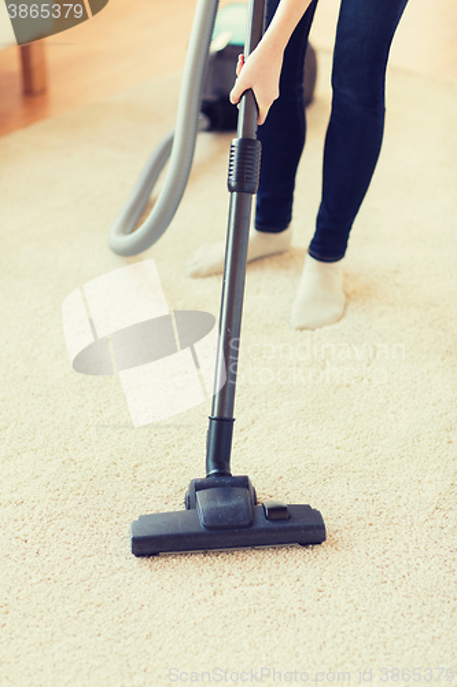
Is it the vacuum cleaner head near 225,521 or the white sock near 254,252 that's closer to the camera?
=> The vacuum cleaner head
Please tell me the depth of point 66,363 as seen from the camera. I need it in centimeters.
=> Around 168.2 centimeters
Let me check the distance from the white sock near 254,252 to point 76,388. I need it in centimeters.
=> Around 53.4 centimeters
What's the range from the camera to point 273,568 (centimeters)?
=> Around 133.1 centimeters
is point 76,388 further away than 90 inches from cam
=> No
